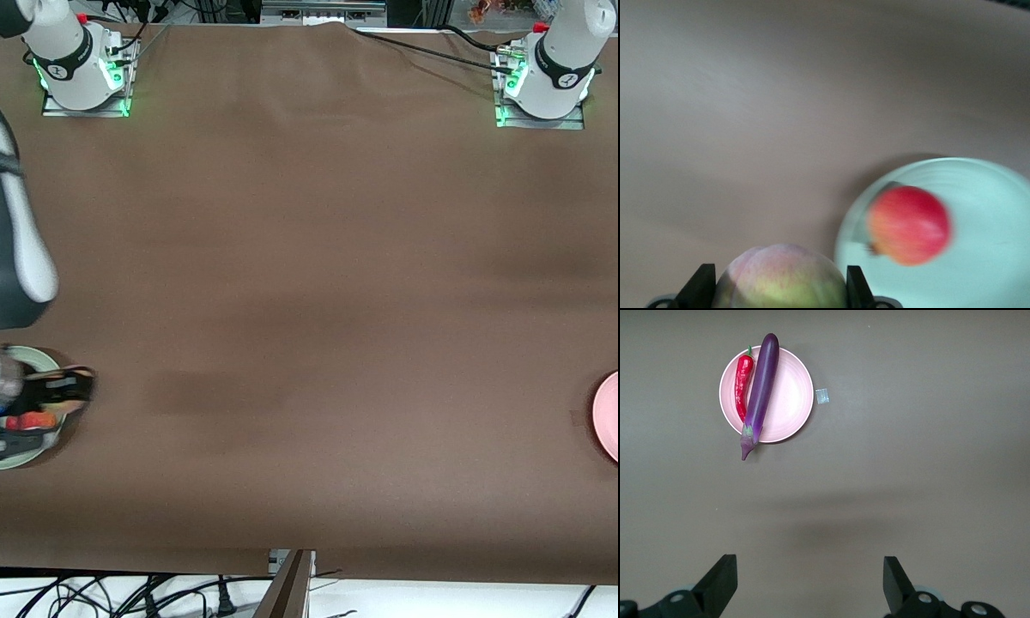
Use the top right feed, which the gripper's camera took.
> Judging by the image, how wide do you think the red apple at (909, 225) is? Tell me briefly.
I'd say 8.0 centimeters.
